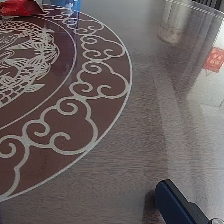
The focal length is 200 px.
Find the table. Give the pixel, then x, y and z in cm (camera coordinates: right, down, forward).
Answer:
[180, 112], at (6.1, 0.0, 16.9)

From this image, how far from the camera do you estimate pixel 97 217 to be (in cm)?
10.3

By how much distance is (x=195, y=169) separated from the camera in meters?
0.135

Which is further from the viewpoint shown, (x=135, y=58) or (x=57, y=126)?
(x=135, y=58)

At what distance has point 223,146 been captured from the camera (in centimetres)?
15.5

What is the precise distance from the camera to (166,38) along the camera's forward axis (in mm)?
258

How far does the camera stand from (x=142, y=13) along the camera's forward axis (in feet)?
1.010

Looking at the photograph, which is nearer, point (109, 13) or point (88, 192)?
point (88, 192)

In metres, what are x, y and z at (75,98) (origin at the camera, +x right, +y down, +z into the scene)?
(-0.029, -0.011, 0.158)

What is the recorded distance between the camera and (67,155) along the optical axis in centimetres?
12.5

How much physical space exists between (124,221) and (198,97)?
138 mm

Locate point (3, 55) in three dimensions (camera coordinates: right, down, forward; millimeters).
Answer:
(-112, -63, 183)

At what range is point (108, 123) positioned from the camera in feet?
0.485

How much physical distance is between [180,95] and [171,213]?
0.386 feet

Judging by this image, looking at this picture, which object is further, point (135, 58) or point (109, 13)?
point (109, 13)

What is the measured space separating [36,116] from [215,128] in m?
0.155

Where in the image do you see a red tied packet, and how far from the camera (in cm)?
[9,7], 23.1 cm

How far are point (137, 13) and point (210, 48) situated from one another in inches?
5.16

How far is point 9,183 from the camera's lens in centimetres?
10.5
